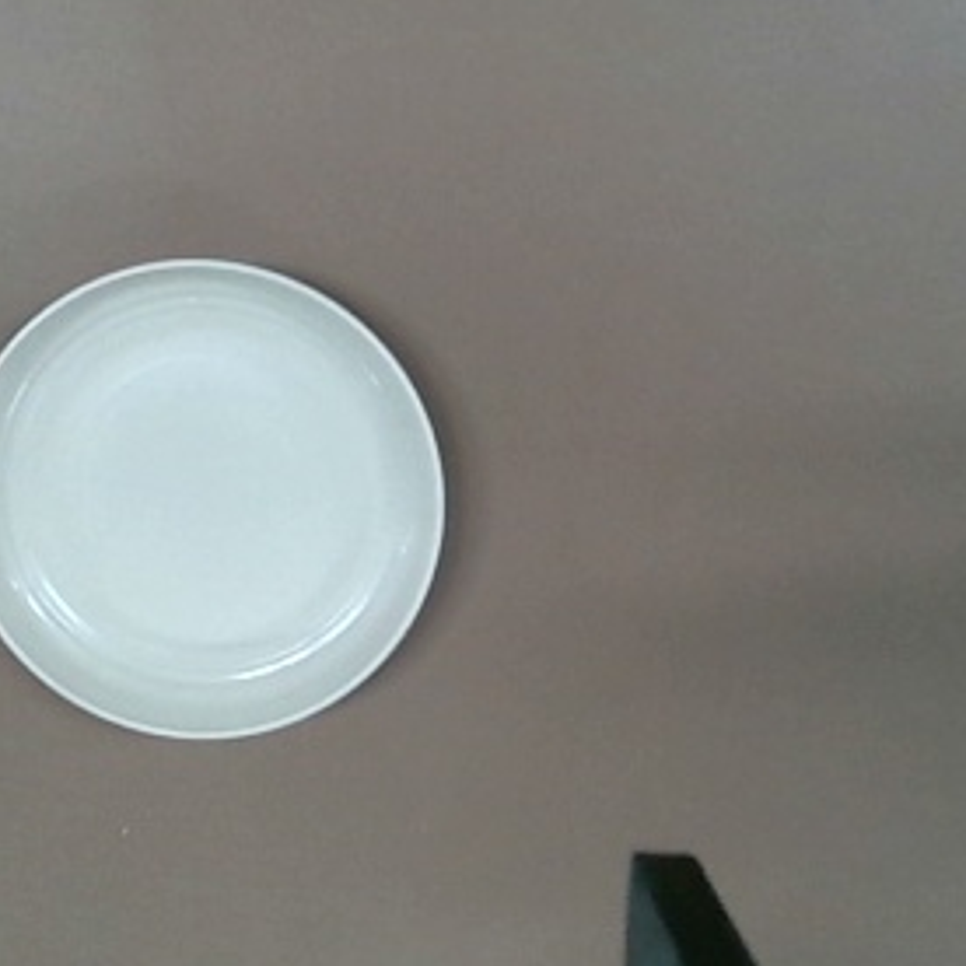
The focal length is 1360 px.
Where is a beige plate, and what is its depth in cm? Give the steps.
Pixel: (201, 498)
Edges: (27, 326), (373, 672)
Apparent size = sqrt((373 - 27)^2 + (672 - 326)^2) = 489 px
Physical size: about 20.0 cm
Depth = focal length * physical size / apparent size = 1360 * 20.0 / 489 = 55.6 cm
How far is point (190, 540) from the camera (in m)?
0.570
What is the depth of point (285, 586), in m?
0.571
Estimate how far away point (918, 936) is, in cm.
58.8
